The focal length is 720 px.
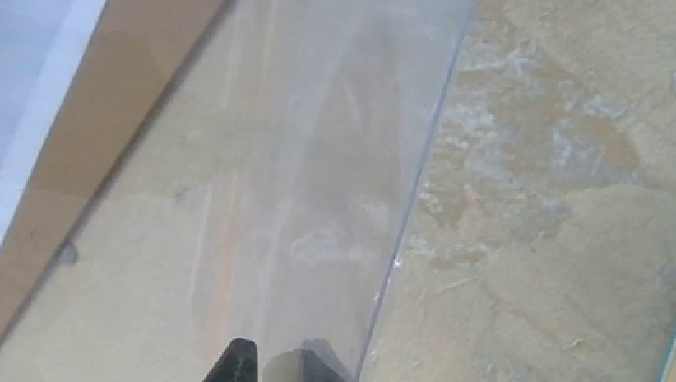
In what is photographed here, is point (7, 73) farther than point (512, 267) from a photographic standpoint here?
Yes

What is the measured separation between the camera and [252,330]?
10.17 inches

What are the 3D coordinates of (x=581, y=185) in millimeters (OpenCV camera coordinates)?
(76, -1, 232)

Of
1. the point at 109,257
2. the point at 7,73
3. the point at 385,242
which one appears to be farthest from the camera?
the point at 7,73

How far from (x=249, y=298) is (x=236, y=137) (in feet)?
0.198

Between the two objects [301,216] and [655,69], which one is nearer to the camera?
[655,69]

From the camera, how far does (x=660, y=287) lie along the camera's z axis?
8.68 inches

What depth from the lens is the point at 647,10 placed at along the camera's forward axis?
235 mm

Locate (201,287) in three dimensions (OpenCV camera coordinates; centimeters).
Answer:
(-5.2, 3.6, 26.5)

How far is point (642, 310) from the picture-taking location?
221 millimetres

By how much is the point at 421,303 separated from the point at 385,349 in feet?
0.066

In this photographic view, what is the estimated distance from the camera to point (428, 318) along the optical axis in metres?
0.239

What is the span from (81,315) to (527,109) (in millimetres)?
184

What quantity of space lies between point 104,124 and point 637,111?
7.59 inches

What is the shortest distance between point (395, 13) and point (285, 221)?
8.3 centimetres

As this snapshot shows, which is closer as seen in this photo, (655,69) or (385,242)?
(655,69)

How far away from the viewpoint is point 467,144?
0.801 feet

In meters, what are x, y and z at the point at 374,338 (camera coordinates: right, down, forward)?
(0.012, 0.051, 0.245)

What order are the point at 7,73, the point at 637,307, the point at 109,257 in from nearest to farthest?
the point at 637,307 < the point at 109,257 < the point at 7,73

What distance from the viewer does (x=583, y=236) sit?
0.229 m

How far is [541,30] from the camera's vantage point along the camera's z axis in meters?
0.243

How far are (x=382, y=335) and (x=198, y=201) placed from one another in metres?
0.086

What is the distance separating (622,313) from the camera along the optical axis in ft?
0.729
